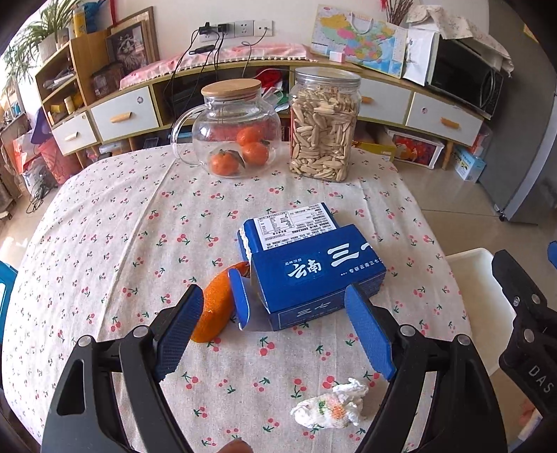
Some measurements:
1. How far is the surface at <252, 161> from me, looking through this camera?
approx. 30.2 cm
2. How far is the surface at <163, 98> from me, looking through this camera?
approx. 68.7 cm
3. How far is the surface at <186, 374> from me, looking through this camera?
approx. 14.4 cm
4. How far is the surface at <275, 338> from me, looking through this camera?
approx. 17.1 cm
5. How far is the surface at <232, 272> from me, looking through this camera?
approx. 17.5 cm
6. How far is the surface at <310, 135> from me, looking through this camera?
approx. 26.0 cm
